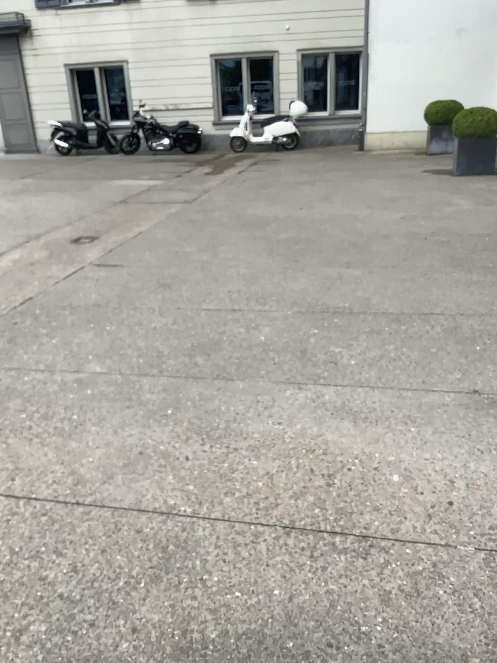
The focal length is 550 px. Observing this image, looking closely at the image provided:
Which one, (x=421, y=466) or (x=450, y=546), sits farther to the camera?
(x=421, y=466)

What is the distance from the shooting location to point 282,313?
4133 millimetres

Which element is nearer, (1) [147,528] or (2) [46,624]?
(2) [46,624]

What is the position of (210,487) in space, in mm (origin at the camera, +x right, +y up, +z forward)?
(-160, -689, 2346)

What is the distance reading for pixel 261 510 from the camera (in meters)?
2.19

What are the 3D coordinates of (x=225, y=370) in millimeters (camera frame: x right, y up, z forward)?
(-134, -277, 3332)

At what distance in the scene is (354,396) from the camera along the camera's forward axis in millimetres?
2963

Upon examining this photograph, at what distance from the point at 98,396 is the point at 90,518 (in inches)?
39.8

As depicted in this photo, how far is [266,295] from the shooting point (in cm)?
451

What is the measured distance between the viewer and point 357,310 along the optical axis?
4.09m

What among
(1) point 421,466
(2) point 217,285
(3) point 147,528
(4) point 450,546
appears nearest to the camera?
(4) point 450,546

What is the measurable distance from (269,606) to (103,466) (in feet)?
3.52

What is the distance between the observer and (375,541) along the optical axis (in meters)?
2.00

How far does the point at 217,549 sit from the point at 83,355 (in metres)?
2.01

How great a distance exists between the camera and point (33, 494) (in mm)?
2363

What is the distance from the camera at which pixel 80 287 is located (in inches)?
196

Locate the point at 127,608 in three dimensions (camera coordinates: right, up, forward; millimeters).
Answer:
(-395, -930, 1812)

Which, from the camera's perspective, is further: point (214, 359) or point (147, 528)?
point (214, 359)

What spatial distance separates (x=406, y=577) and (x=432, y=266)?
11.7ft

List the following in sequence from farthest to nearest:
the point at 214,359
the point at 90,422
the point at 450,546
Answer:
the point at 214,359 → the point at 90,422 → the point at 450,546

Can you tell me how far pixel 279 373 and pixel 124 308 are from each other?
5.59 feet

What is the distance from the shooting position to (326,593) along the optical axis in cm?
181

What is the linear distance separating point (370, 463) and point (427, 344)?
1312mm
